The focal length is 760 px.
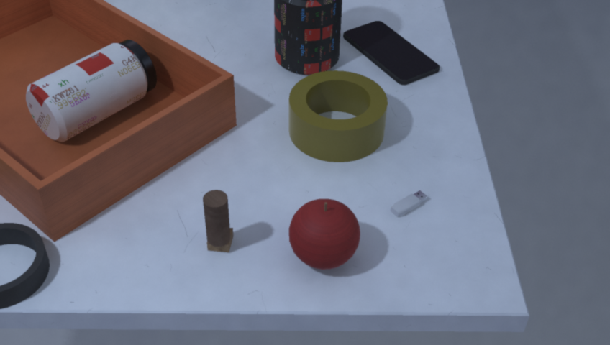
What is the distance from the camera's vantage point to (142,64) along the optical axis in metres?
0.91

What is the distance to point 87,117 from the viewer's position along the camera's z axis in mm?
868

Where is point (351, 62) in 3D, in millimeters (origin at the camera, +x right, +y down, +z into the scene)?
(63, -148, 1024)

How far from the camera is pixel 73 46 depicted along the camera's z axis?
103.7cm

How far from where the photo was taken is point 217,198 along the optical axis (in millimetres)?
729

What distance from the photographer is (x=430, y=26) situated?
3.590 feet

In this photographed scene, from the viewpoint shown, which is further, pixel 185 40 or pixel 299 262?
pixel 185 40

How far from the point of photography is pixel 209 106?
0.86m

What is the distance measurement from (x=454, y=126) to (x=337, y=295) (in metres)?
0.30

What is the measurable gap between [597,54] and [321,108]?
203.9 cm

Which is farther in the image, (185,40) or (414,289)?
(185,40)

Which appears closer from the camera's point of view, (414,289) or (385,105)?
(414,289)

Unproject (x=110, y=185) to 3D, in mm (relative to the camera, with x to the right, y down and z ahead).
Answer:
(-206, 13, 801)

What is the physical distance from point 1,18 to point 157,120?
1.230 feet

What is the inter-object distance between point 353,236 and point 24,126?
44.1 cm

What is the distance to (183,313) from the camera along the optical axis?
0.72m

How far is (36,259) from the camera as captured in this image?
0.73 meters
